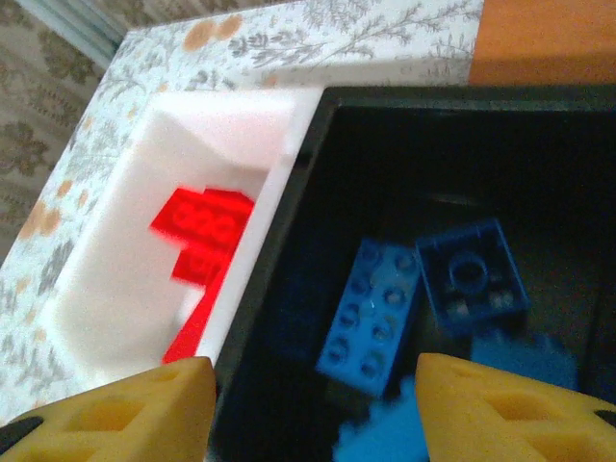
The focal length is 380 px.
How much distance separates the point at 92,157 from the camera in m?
0.388

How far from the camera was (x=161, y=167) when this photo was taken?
0.241 m

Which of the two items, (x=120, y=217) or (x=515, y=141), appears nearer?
(x=515, y=141)

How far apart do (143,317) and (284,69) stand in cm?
20.9

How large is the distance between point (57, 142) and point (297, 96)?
47.1cm

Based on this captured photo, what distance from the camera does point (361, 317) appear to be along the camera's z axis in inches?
6.61

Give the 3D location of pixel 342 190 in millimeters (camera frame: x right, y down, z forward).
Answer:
(14, -18, 165)

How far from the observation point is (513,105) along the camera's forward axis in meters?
0.117

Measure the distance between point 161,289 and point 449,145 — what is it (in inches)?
7.88

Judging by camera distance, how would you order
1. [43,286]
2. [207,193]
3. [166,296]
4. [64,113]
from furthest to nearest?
[64,113] → [43,286] → [166,296] → [207,193]

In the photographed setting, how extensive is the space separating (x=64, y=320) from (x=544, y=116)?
0.797 ft

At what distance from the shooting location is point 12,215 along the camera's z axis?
465 millimetres

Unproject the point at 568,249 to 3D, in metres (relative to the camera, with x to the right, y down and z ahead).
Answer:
(0.108, 0.008, 0.156)

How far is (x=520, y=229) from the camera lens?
16.8cm

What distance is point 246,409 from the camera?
137 mm

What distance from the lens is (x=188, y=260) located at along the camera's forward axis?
0.232 m

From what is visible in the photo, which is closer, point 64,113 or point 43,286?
point 43,286

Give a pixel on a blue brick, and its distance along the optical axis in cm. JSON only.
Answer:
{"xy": [372, 318], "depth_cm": 16.5}
